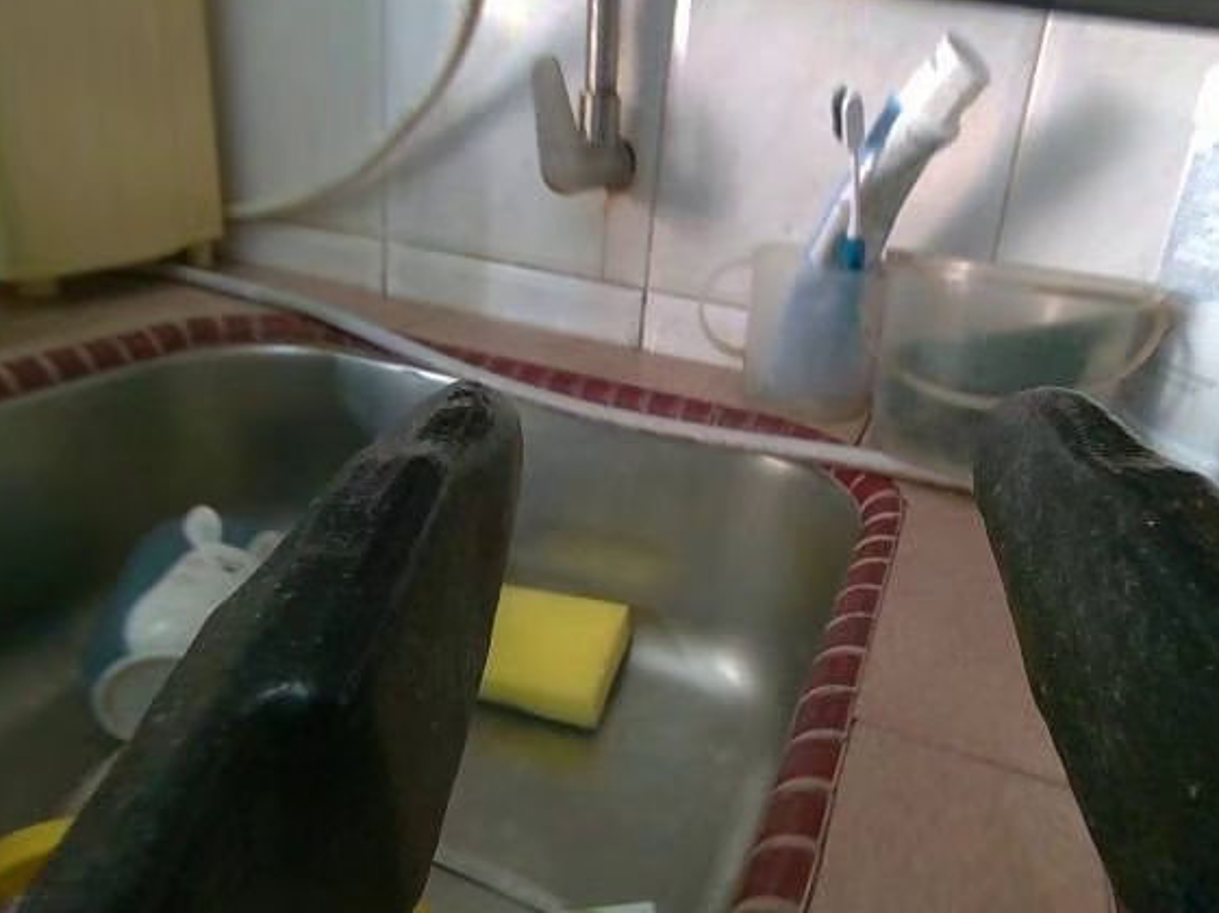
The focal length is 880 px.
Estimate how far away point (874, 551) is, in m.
0.332
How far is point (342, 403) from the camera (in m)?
0.509
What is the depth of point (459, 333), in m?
0.530
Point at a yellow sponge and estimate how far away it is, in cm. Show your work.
Position in the image: (559, 646)
Edges: (542, 715), (569, 597)
Size in the image = sqrt((569 - 542)^2 + (715 - 597)^2) = 121 px
Actual size: about 6.5 cm
Distance = focal length * actual size / size in the image = 880 * 6.5 / 121 = 47.3 cm
